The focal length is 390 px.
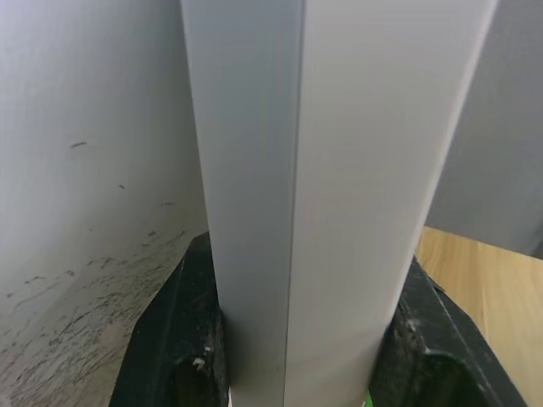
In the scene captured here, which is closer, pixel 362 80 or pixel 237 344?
pixel 362 80

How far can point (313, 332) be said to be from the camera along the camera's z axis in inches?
2.44

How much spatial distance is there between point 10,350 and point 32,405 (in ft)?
0.07

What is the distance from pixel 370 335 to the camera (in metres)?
0.07

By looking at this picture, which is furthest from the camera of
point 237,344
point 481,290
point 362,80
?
point 481,290

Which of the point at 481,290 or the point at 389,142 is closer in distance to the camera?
the point at 389,142

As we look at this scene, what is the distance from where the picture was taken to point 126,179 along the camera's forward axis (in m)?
0.08

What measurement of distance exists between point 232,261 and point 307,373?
2.5 centimetres

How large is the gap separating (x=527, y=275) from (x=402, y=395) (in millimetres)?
571

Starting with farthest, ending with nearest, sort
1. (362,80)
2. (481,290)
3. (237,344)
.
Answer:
(481,290) > (237,344) > (362,80)

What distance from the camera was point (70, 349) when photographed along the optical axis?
0.293 ft

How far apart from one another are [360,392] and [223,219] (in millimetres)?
44

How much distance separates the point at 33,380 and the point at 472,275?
0.54 meters

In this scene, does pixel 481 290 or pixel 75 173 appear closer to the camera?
pixel 75 173

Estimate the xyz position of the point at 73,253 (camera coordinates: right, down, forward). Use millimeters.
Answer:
(-40, 10, 78)

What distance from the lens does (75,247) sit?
7.7 cm

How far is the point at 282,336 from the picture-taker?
2.44 inches

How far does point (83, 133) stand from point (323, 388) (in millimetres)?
62

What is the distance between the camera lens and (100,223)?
7.9 centimetres

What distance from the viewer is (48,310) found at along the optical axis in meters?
0.08

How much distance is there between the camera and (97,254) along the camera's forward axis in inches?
3.23

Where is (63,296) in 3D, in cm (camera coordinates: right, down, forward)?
(-4.3, 1.9, 8.0)

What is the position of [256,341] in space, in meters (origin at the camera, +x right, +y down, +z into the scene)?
(-0.003, 0.023, 0.065)
